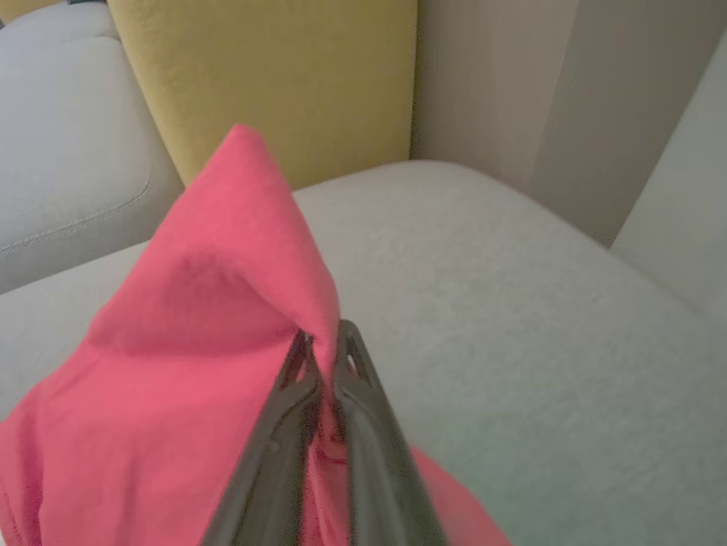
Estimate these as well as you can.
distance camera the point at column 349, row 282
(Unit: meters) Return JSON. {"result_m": 0.265}
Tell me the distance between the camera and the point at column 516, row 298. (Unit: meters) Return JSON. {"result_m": 0.247}
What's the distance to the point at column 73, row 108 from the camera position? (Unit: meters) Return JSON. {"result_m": 0.631}
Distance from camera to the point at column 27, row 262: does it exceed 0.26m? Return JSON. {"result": true}
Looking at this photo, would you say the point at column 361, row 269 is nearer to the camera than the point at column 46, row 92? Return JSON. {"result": true}
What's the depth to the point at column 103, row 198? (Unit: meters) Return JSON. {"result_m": 0.449}
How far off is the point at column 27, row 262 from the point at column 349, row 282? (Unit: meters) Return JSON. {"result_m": 0.421}
